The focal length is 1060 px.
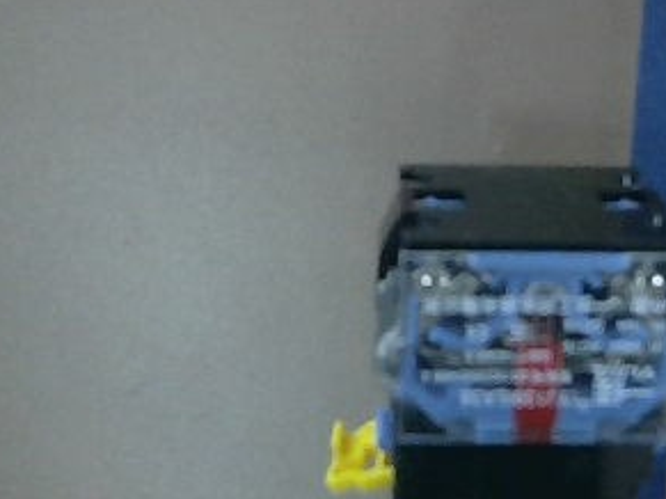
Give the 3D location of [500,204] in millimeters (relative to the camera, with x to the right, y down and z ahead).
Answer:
(20, -5, 127)

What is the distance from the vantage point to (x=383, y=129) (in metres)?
0.164

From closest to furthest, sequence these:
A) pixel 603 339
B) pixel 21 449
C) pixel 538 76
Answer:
1. pixel 603 339
2. pixel 538 76
3. pixel 21 449

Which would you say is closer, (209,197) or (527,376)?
(527,376)

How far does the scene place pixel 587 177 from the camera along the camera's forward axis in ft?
0.445

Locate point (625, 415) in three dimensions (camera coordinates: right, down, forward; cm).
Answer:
(3.3, 1.9, 11.9)

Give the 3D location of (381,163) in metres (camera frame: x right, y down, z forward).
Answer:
(0.008, -0.013, 0.165)

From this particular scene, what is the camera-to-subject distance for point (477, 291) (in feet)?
0.386

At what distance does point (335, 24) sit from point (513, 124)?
31 millimetres

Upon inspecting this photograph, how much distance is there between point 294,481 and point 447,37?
7.7cm

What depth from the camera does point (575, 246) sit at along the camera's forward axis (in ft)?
0.385

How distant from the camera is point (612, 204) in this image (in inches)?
5.02

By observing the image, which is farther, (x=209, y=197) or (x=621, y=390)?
(x=209, y=197)

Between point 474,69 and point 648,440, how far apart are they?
0.213ft

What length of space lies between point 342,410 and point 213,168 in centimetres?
4.4

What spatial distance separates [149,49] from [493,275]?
0.077 meters

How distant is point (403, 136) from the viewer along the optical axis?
6.45 inches

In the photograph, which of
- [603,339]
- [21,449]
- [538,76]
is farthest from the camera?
[21,449]

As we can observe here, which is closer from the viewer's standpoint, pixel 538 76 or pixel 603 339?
pixel 603 339

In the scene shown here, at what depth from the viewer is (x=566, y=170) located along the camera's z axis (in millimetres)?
137

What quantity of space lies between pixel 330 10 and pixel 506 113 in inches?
1.23

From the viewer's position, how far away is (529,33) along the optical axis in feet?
0.516

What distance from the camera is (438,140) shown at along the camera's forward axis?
0.534 feet
